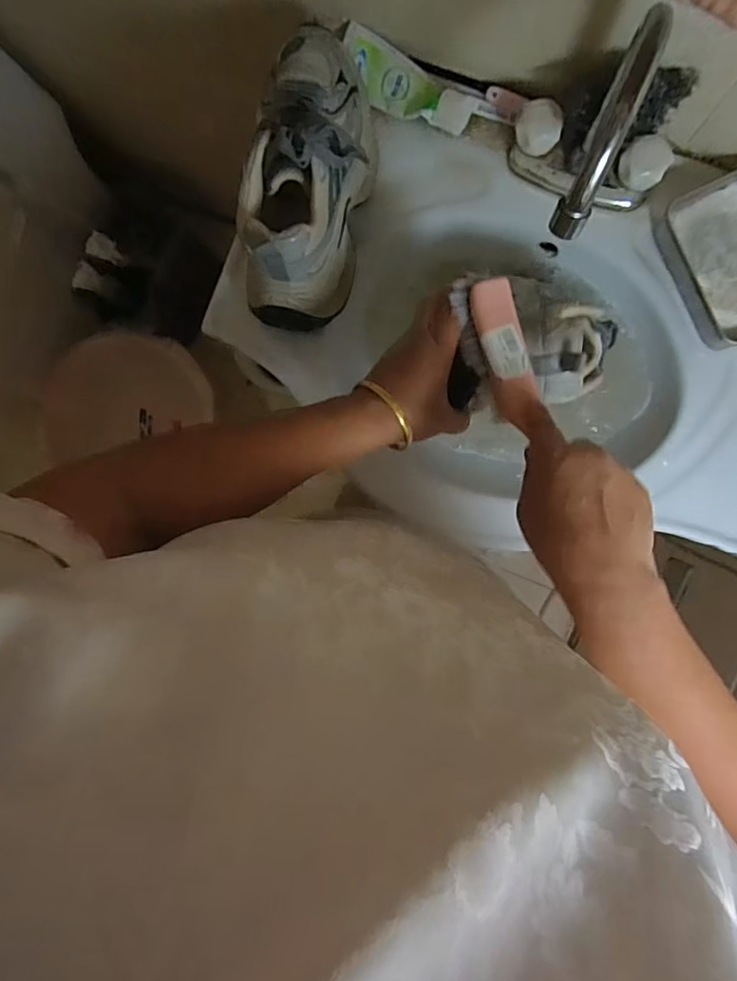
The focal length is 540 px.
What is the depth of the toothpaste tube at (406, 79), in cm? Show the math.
Opposite edges: (342, 38), (470, 120)
True size parallel to the image plane ≈ 14.8 cm
Size in the image = √((470 − 342)² + (120 − 38)²) = 152 px
Depth = focal length × true size ÷ size in the image = 540 × 14.8 ÷ 152 = 52.6 cm
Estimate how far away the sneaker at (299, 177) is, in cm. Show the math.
Opposite edges: (332, 30), (270, 326)
True size parallel to the image plane ≈ 27.1 cm
Size in the image = √((332 − 270)² + (326 − 30)²) = 302 px
Depth = focal length × true size ÷ size in the image = 540 × 27.1 ÷ 302 = 48.5 cm
